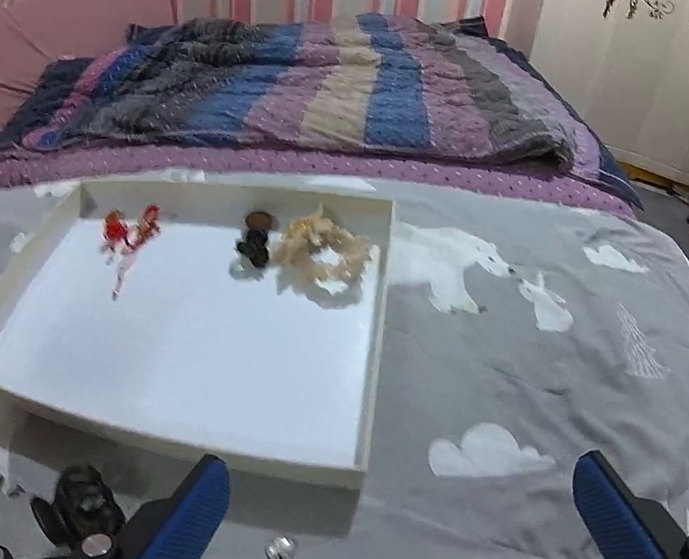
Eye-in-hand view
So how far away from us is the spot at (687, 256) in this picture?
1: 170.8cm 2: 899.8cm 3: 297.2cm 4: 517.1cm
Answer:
1
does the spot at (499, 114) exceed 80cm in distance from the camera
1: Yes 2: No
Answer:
1
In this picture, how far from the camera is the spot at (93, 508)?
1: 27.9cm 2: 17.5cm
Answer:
2
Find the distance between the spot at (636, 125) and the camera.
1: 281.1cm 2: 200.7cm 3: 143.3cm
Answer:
2
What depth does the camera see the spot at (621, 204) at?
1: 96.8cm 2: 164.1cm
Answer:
1
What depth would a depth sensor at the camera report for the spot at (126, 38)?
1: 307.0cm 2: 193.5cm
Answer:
2
